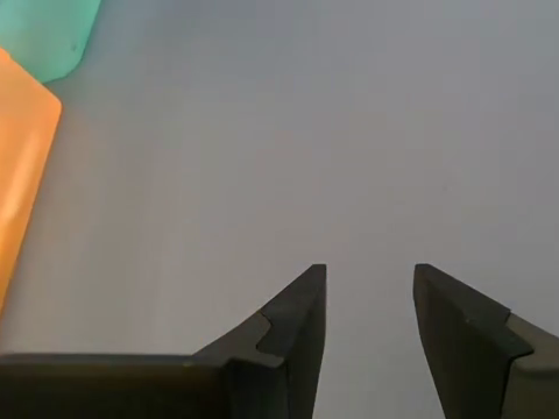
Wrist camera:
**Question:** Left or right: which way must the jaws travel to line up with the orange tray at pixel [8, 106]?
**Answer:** Left

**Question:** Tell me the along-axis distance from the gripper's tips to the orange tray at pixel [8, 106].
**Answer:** 18.0 cm

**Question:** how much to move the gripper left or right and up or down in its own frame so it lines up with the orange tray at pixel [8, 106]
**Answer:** Left: 24.4 cm / up: 3.6 cm

